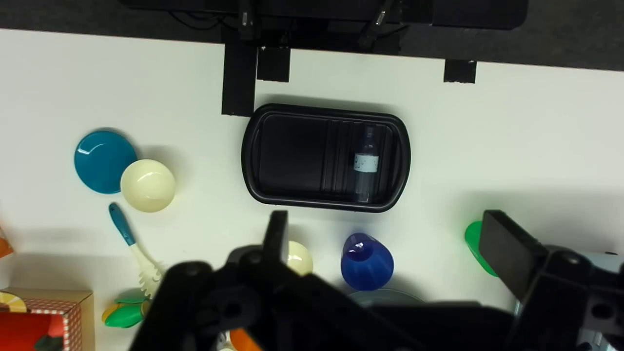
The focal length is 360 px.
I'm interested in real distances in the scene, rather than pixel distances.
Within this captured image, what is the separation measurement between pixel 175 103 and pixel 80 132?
0.155m

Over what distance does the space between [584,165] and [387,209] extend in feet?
1.087

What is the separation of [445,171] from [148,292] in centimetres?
52.4

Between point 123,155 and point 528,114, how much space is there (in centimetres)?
63.9

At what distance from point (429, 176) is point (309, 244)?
22.6 centimetres

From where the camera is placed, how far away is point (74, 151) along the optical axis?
55.2 cm

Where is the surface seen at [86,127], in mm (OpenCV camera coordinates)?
(-352, -75, 554)

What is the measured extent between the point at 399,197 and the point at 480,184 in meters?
0.140

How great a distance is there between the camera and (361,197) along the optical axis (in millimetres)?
564

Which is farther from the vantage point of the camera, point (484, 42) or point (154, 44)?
point (484, 42)

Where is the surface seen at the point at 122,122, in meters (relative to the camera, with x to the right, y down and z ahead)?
(-0.296, -0.083, 0.554)

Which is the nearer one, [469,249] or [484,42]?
[469,249]

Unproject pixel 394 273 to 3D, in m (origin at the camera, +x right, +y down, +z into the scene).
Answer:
(0.137, 0.165, 0.606)

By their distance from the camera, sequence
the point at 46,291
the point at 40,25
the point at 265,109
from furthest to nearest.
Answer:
1. the point at 40,25
2. the point at 46,291
3. the point at 265,109

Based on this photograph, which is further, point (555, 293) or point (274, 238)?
point (274, 238)

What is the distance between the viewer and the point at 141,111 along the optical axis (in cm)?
55.2

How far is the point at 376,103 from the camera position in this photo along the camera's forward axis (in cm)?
55.8

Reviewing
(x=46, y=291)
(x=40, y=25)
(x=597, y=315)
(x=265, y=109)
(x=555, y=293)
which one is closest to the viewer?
(x=555, y=293)

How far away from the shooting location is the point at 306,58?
1.785 feet

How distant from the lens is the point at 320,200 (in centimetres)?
55.6

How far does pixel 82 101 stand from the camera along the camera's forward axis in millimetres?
547

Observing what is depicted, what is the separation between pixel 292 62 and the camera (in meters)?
0.544

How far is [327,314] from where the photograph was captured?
8.4 cm
